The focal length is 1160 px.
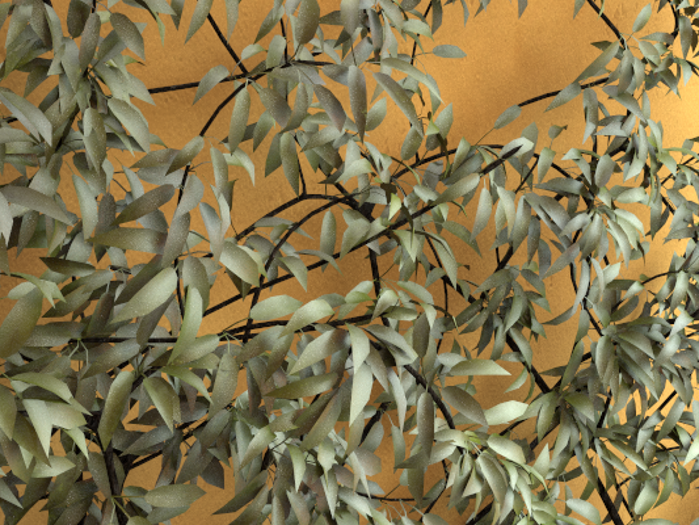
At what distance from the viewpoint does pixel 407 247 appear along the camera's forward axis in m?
1.40

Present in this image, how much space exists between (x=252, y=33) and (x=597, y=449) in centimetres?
85

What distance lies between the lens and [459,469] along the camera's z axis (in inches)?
56.0

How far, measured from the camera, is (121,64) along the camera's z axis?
1394 millimetres

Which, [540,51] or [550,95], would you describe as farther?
[540,51]

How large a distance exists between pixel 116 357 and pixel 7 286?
1.20ft

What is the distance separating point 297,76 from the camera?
1234 millimetres

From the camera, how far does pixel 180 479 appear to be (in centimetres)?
138

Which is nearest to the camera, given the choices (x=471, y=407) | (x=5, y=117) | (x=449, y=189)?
(x=471, y=407)

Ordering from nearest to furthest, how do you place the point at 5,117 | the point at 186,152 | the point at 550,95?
the point at 186,152, the point at 5,117, the point at 550,95

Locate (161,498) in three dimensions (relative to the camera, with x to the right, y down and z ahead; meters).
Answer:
(-0.20, 0.25, 1.27)

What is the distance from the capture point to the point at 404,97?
1.20 metres

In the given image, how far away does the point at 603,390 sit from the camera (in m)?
1.85

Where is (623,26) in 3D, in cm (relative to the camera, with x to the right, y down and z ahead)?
(49, -42, 206)

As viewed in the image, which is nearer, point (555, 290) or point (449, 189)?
point (449, 189)

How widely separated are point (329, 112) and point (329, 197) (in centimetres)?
41

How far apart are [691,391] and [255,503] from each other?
3.03 feet

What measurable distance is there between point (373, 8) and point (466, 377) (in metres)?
0.66

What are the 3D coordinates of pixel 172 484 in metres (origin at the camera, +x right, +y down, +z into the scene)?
(-0.19, 0.24, 1.27)

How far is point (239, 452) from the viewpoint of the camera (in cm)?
140

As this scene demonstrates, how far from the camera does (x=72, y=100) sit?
136 cm

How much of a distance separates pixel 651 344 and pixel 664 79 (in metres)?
0.42

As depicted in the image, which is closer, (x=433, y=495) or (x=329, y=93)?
(x=329, y=93)
